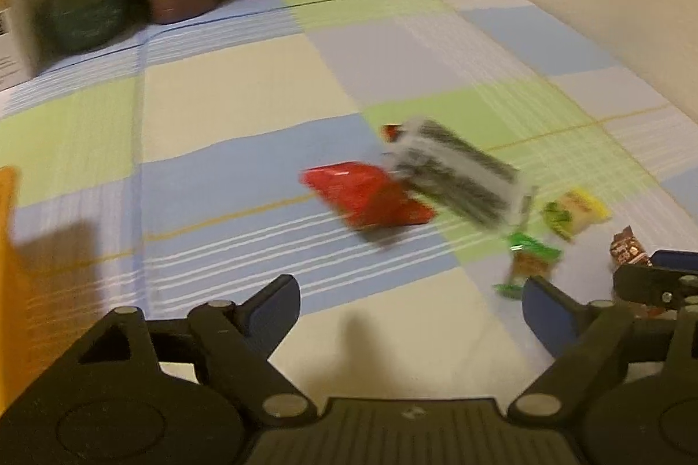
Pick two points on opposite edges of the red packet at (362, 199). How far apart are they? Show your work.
True size: about 3.3 cm
Edge pixels: (344, 222), (386, 172)
Apparent size = sqrt((386 - 344)^2 + (222 - 172)^2) = 65 px
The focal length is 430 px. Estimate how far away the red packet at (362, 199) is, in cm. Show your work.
Depth = focal length * true size / apparent size = 430 * 3.3 / 65 = 21.8 cm
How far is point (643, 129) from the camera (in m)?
0.334
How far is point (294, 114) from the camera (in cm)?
31.1
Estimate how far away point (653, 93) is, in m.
0.380
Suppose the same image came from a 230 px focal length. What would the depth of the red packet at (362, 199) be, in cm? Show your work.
Depth = focal length * true size / apparent size = 230 * 3.3 / 65 = 11.7 cm
